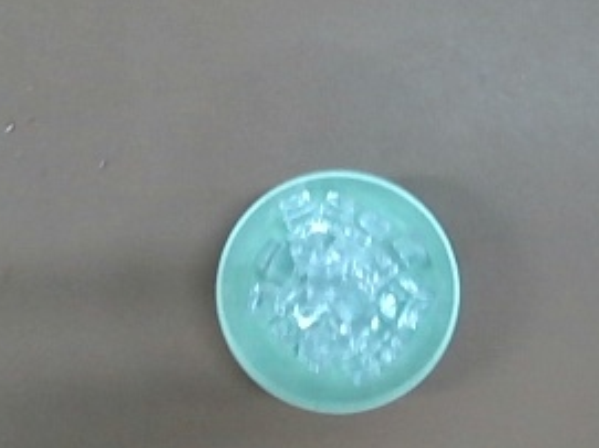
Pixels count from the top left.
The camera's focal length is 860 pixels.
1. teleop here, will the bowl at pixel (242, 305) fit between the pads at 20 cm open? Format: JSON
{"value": true}
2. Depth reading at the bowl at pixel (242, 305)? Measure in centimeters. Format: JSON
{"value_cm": 48.6}
